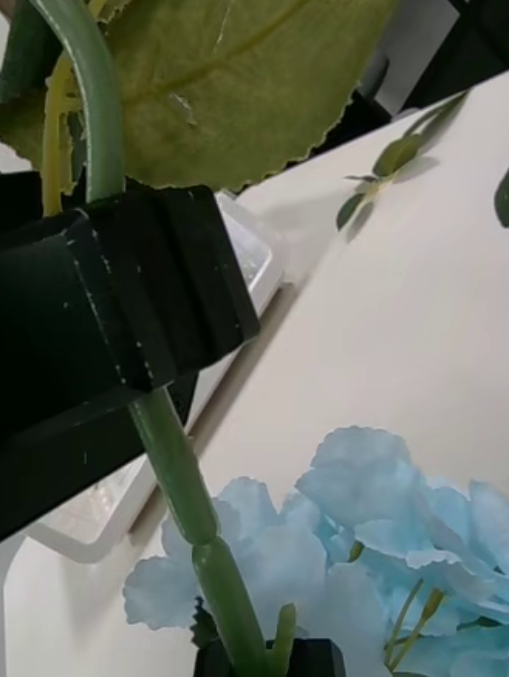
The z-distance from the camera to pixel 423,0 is 2.645 m.
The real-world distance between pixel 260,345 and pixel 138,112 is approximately 0.521 m.
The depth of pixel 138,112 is 0.079 m.
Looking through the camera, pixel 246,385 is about 0.571 m away.
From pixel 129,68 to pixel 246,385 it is 0.499 m.
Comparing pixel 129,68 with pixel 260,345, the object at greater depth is pixel 260,345.
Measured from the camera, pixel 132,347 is 0.065 m away.
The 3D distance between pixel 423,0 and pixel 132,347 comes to 3.059 m.
